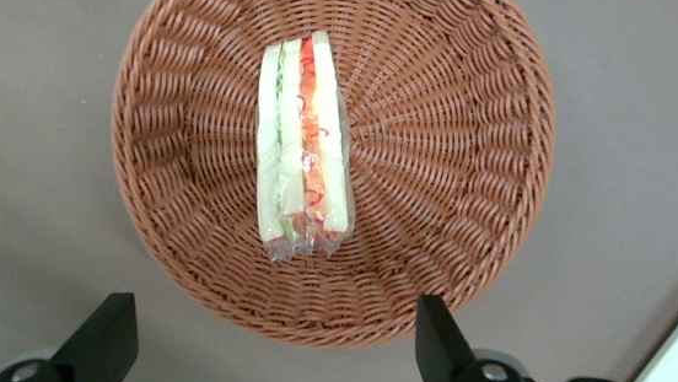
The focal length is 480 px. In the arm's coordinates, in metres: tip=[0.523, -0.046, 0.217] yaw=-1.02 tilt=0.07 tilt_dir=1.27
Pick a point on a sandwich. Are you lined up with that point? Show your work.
Sandwich: pixel (305, 145)
Where the gripper would land: (298, 231)
Offset right in the image ≈ 0.003 m
Offset up in the image ≈ 0.043 m
Image right, in the arm's axes = (cos(yaw), sin(yaw)) = (cos(-1.02), sin(-1.02)) = (0.523, -0.852)
Image up, in the arm's axes = (-sin(yaw), cos(yaw)) = (0.852, 0.523)
Move = offset right · image right + offset up · image up = 0.003 · (0.523, -0.852) + 0.043 · (0.852, 0.523) = (0.038, 0.020) m
New position = tip + move = (0.523, -0.046) + (0.038, 0.020) = (0.561, -0.026) m
Distance to move = √(0.038² + 0.020²) = 0.043 m
Lined up (within 0.02 m)? 0.043 ≥ 0.02, so no
